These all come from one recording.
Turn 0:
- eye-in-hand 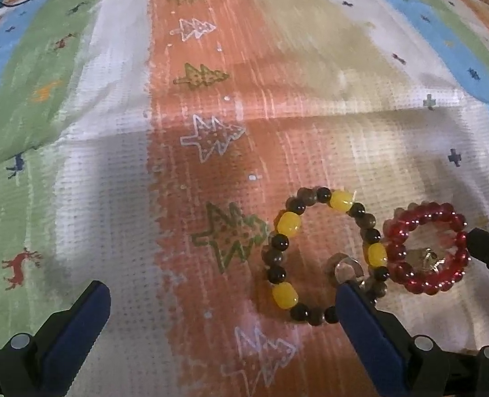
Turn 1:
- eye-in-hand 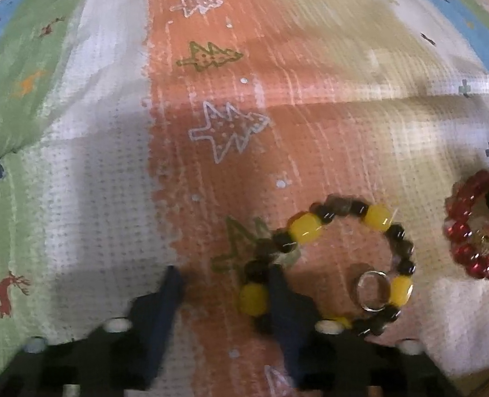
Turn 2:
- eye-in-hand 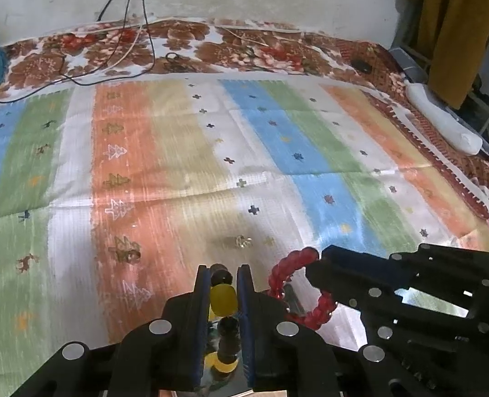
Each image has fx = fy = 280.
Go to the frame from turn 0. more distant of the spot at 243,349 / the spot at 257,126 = spot at 257,126
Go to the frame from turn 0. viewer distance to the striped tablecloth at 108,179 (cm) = 15.8
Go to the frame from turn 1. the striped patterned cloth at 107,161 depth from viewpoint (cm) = 13.1
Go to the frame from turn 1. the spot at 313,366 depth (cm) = 6.6
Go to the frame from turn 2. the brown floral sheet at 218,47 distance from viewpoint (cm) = 82.2
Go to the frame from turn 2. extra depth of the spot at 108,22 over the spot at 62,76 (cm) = 17.3
